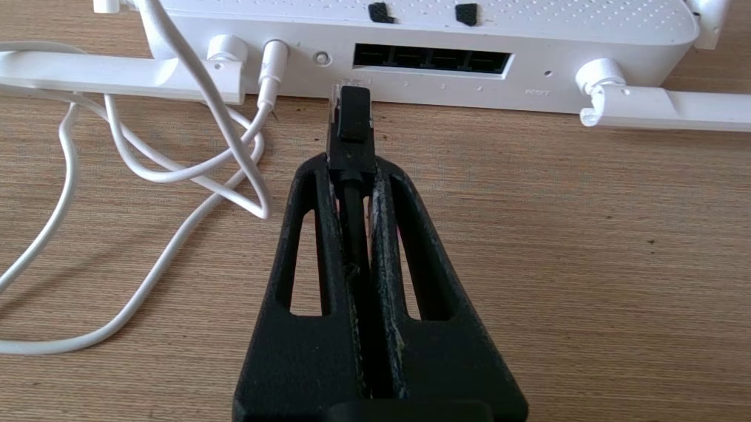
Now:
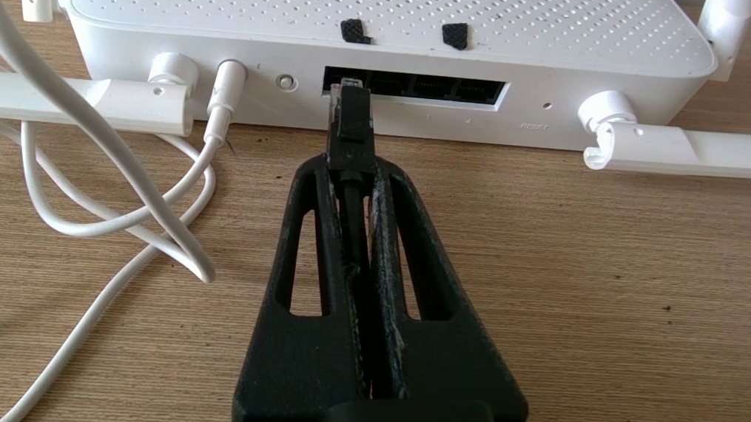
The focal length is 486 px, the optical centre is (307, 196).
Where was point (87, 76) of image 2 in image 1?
[151, 57]
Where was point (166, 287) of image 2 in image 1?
[229, 226]
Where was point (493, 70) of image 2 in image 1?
[500, 43]
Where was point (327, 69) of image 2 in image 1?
[357, 45]
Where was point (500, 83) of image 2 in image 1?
[506, 55]
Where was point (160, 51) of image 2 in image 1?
[216, 33]
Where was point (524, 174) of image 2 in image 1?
[529, 134]
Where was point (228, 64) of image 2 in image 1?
[273, 43]
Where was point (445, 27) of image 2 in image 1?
[458, 7]
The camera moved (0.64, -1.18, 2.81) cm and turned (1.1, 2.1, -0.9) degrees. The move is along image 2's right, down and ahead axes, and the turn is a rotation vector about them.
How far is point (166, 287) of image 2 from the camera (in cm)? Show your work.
In image 1: (229, 226)
Lens distortion: small
Corrected for the turn = (229, 226) rotated by (-1.1, -2.1, 0.9) degrees = (210, 234)
Shift in y = 234 − 287 = -53 px
Pixels from centre = 234 − 196 = 38 px
Depth = (focal length × move down − pixels from centre × move ahead) ÷ shift = (486 × (-1.18) − 38 × 2.81) ÷ (-53) = (-573.48 − 106.78) ÷ (-53) = -680.26 ÷ (-53) = 12.8 cm
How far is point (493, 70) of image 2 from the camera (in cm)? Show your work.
In image 1: (500, 43)
Lens distortion: small
Corrected for the turn = (500, 43) rotated by (-1.1, -2.1, 0.9) degrees = (481, 58)
Shift in x = 481 − 493 = -12 px
Pixels from centre = 481 − 307 = 174 px
Depth = (focal length × move right − pixels from centre × move ahead) ÷ shift = (486 × 0.64 − 174 × 2.81) ÷ (-12) = (311.04 − 488.94) ÷ (-12) = -177.9 ÷ (-12) = 14.8 cm
